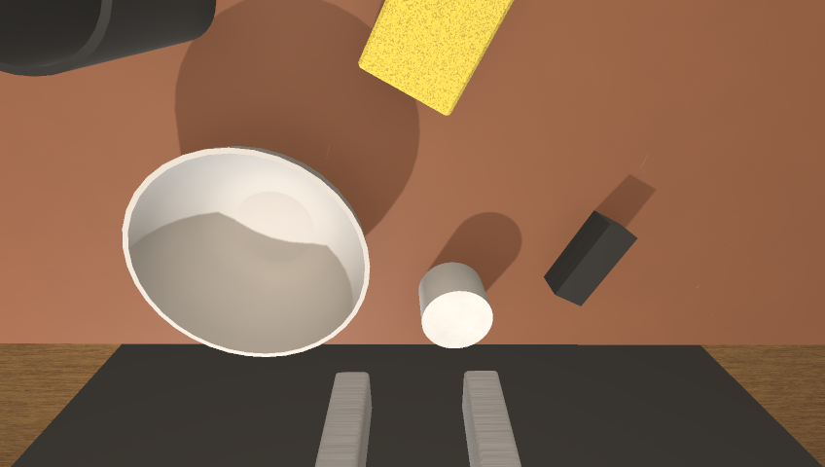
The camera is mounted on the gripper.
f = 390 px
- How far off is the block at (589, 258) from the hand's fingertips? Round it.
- About 20 cm from the block at (589, 258).
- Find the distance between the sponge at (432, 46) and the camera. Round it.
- The depth is 21 cm.
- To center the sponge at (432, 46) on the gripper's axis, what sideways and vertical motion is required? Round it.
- Translate 1 cm right and 9 cm up.
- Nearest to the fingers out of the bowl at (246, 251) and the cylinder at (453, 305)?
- The closer one is the cylinder.
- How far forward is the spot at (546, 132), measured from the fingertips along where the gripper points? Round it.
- Looks like 18 cm.
